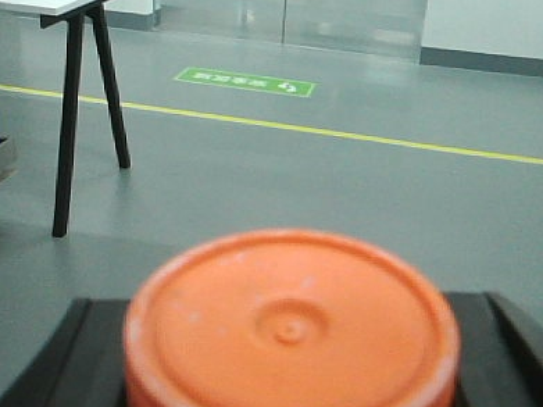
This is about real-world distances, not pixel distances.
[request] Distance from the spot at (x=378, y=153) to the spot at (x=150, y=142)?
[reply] 0.99 meters
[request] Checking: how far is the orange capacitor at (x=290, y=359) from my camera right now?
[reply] 0.08 meters
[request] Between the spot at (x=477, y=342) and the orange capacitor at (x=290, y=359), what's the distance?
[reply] 0.03 meters
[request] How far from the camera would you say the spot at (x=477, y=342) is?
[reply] 0.09 meters
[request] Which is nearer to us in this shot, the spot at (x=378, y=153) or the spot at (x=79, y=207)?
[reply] The spot at (x=79, y=207)
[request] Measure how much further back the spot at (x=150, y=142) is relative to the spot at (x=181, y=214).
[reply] 0.56 meters
